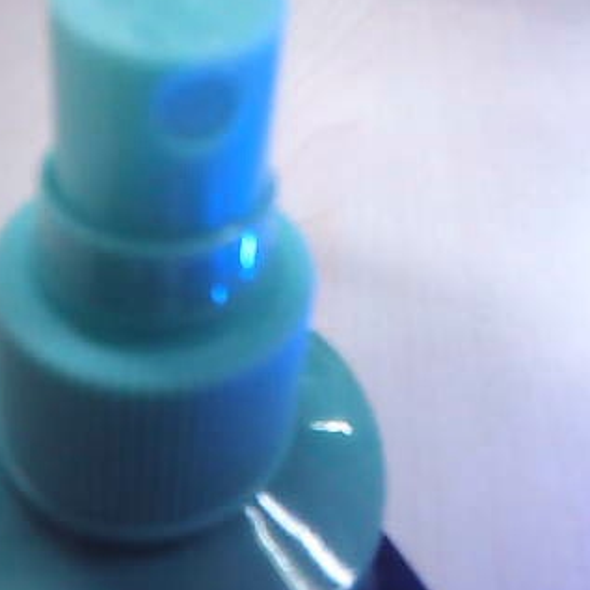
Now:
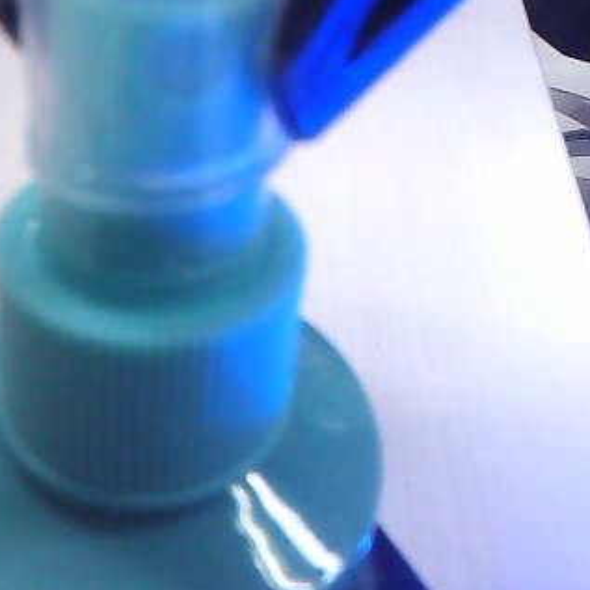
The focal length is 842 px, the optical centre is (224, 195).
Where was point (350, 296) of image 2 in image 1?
[454, 276]
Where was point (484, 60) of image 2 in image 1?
[580, 64]
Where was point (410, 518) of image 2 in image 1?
[514, 477]
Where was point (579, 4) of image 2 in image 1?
out of view
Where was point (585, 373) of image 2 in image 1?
out of view
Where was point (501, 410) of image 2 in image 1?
out of view
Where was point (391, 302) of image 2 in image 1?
[493, 283]
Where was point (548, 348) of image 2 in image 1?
out of view
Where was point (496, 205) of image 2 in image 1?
out of view
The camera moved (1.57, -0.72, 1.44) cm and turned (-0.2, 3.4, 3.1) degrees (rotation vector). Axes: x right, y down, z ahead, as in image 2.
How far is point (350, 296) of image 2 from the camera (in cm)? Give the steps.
Match in image 1: (454, 276)
Lens distortion: small
Without the rotation = (454, 276) rotated by (0.2, -3.4, -3.1) degrees = (405, 261)
Parallax in x = 405 - 350 = 55 px
Pixels from centre = 405 - 224 = 181 px
Depth = (focal length · move right - pixels from centre · move ahead) / parallax = (842 · 1.57 - 181 · 1.44) / 55 = (1321.94 - 260.64) / 55 = 1061.3 / 55 = 19.3 cm
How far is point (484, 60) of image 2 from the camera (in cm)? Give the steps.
Match in image 1: (580, 64)
Lens distortion: small
Without the rotation = (580, 64) rotated by (0.2, -3.4, -3.1) degrees = (515, 47)
Parallax in x = 515 - 484 = 31 px
Pixels from centre = 515 - 224 = 291 px
Depth = (focal length · move right - pixels from centre · move ahead) / parallax = (842 · 1.57 - 291 · 1.44) / 31 = (1321.94 - 419.04) / 31 = 902.9 / 31 = 29.1 cm
